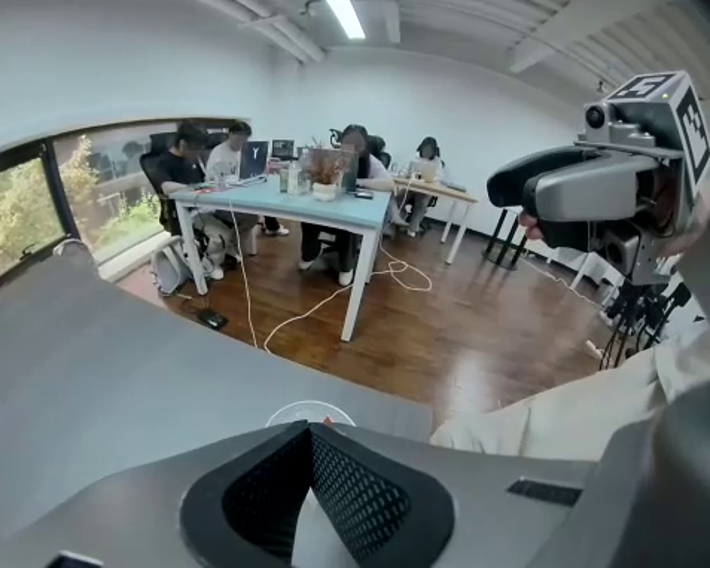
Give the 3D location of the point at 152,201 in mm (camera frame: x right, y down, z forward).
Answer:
(-2031, -936, 1712)

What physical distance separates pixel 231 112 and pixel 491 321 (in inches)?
152.93

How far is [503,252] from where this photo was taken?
10.026ft

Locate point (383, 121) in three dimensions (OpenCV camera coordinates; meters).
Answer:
(0.555, -2.722, 3.439)

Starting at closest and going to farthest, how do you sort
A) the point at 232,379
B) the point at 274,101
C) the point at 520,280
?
the point at 232,379 < the point at 520,280 < the point at 274,101

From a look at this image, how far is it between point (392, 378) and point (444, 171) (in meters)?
3.704

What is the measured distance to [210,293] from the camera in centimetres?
141.9

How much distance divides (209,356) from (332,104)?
440.2cm

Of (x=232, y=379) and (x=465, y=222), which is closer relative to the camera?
(x=232, y=379)

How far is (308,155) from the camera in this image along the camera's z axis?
97.0cm

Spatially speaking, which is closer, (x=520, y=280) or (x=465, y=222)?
(x=465, y=222)

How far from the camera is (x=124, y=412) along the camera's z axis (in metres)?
0.162

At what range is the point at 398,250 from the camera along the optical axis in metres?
2.691

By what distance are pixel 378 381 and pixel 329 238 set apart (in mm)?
1411

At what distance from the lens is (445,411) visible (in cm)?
110.3

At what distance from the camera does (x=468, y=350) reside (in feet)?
5.019

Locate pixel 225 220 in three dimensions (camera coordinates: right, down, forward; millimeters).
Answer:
(-887, -468, 1397)

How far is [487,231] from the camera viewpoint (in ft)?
12.972

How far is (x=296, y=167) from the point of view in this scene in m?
0.962

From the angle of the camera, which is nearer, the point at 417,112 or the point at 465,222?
the point at 465,222

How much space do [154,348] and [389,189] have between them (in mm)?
1560

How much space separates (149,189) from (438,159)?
11.558 ft

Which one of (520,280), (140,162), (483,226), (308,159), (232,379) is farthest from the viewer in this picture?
(483,226)
